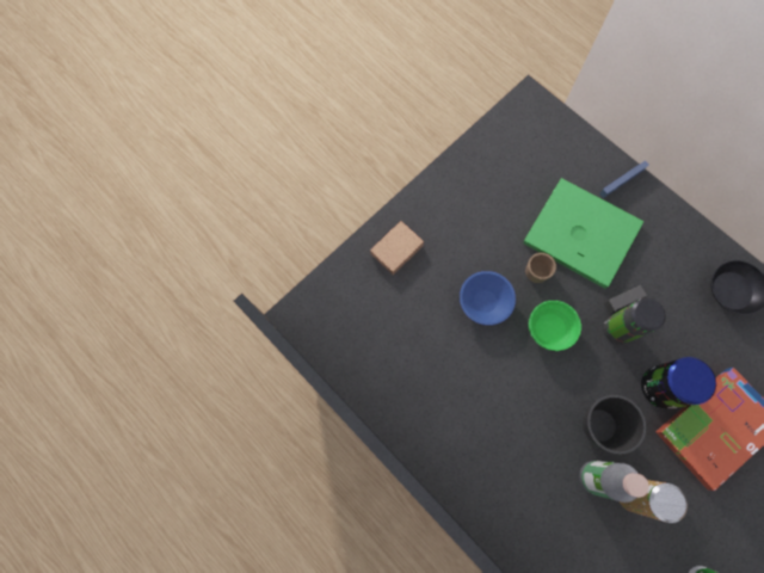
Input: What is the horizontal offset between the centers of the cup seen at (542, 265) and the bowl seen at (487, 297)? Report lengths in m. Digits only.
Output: 0.113
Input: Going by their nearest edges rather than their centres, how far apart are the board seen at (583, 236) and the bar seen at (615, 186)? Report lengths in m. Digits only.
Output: 0.013
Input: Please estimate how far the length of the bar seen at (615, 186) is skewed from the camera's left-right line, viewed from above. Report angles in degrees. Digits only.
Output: 34
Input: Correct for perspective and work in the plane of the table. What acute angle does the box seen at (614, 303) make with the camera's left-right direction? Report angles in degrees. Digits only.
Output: 25
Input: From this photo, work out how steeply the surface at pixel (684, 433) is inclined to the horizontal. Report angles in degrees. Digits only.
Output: 0
